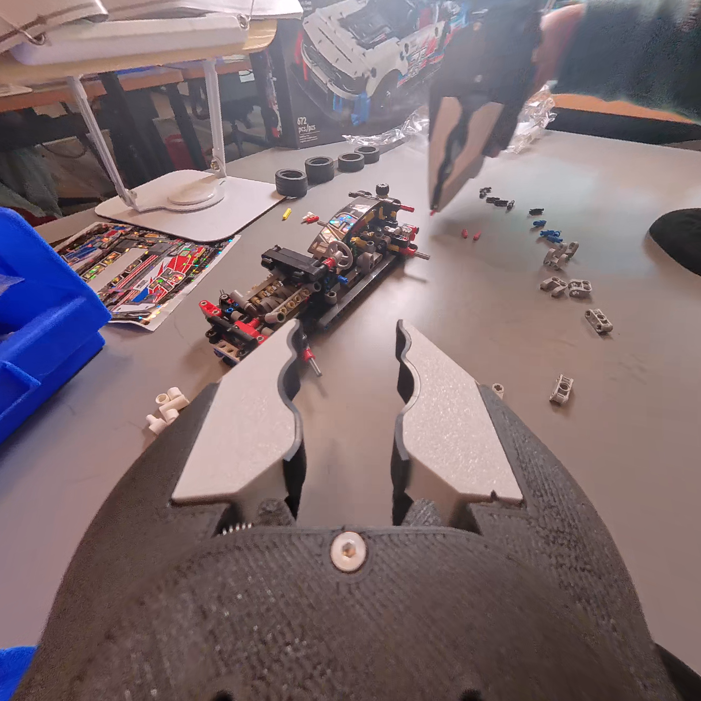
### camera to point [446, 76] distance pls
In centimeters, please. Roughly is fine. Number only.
29

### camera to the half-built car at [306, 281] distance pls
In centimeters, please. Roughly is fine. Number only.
22

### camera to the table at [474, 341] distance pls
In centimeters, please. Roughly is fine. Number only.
23

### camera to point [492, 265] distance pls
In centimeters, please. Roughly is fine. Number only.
30

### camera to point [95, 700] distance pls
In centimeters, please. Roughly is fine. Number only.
4

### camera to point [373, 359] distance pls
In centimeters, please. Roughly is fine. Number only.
22

